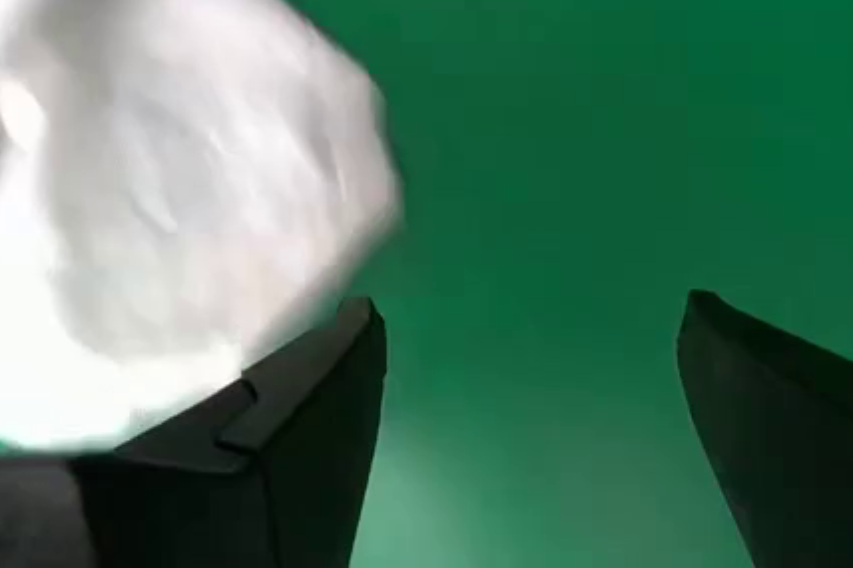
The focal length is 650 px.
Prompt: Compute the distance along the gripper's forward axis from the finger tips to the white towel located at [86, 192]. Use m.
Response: The white towel located at [86, 192]: 0.063 m.

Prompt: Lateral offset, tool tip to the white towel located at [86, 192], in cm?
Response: For the white towel located at [86, 192]: 11.1 cm left.

